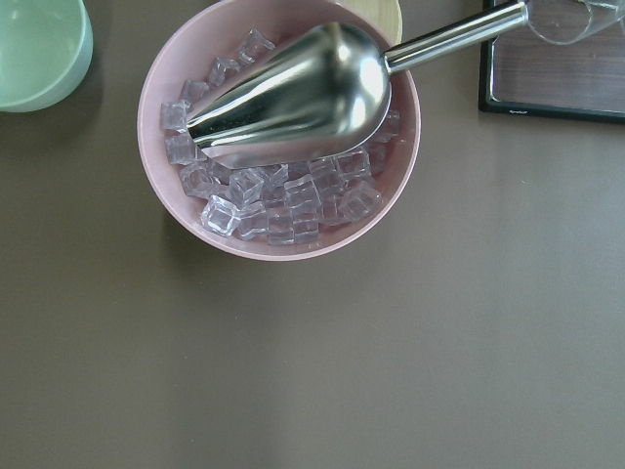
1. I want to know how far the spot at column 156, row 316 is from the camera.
Approximately 39.4 cm.
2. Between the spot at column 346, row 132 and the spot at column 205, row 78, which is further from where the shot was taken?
The spot at column 205, row 78.
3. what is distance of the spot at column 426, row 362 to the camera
Approximately 39.3 cm.
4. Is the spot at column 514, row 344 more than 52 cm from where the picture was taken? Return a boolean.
False
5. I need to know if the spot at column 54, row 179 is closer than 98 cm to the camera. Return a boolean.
True
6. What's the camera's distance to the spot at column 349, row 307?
Approximately 39.8 cm.
